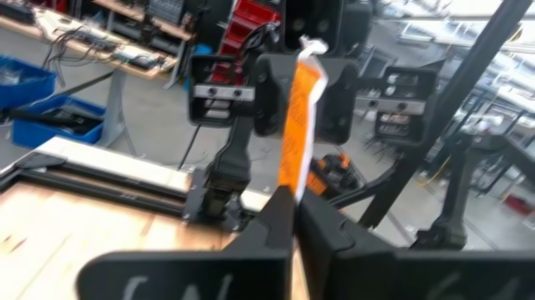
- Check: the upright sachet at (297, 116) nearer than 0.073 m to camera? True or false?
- false
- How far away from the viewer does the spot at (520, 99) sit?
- 4.35 m
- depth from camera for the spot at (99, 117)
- 2.09 m
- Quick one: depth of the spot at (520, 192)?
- 4.79 m
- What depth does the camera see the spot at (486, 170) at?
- 5.41 m
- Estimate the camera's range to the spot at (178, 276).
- 0.03 m
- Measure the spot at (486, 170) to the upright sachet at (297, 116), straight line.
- 6.89 m
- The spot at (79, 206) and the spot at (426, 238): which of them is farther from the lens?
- the spot at (426, 238)
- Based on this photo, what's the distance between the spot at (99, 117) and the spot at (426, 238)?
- 2.28 m
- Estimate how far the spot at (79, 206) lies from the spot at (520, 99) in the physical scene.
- 5.95 m
